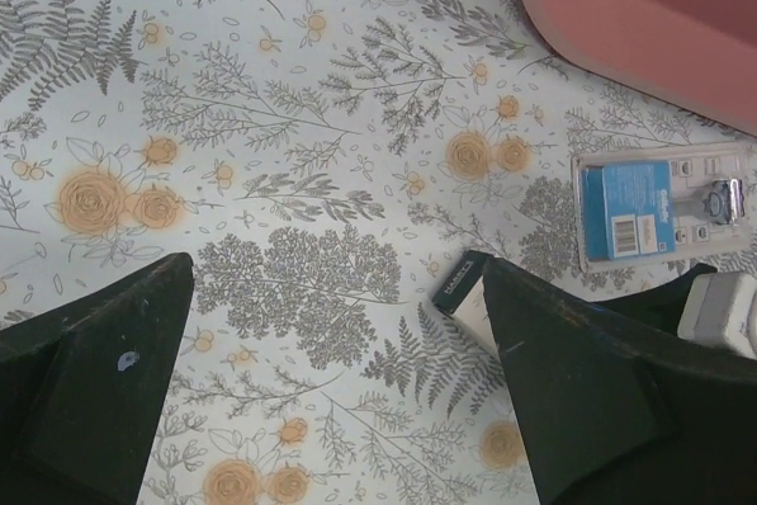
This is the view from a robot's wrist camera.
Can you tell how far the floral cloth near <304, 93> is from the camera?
36.7 cm

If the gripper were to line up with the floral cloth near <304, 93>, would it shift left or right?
Left

